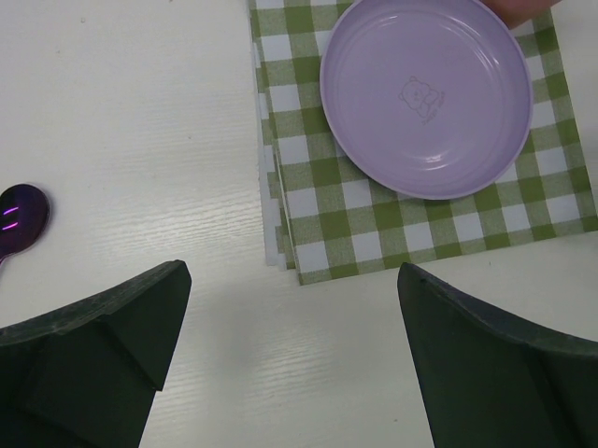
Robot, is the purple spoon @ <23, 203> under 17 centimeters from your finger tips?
No.

